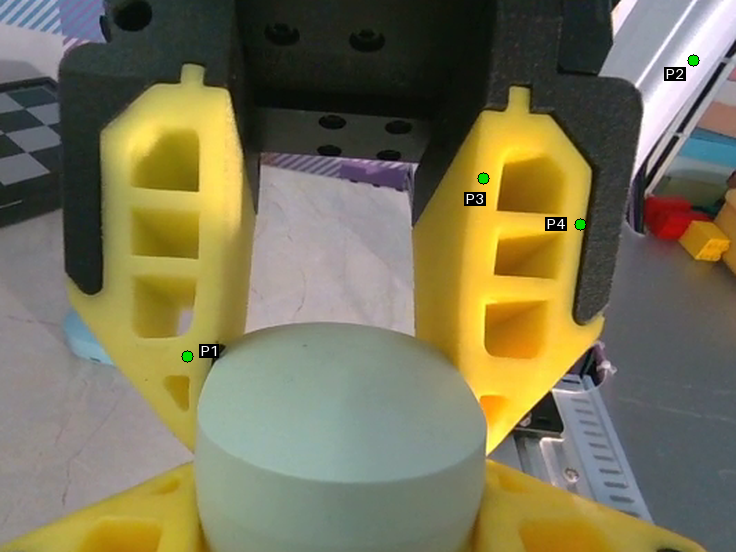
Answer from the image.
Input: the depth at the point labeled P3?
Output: Approximately 8.6 centimetres
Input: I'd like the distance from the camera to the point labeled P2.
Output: Approximately 32.2 centimetres
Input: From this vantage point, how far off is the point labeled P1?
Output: Approximately 8.5 centimetres
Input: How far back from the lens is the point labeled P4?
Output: Approximately 8.8 centimetres
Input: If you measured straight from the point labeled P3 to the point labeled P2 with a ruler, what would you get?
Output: Approximately 31.0 centimetres
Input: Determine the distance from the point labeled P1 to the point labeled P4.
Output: Approximately 6.6 centimetres
